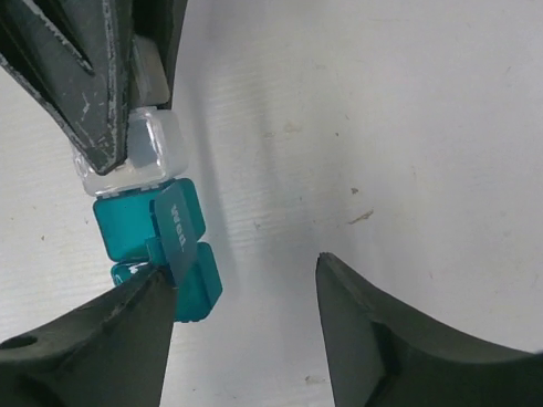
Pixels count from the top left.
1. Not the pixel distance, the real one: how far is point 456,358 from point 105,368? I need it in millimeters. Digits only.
60
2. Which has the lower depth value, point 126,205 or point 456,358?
point 456,358
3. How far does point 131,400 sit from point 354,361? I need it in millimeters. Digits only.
51
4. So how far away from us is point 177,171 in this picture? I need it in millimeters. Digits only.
166
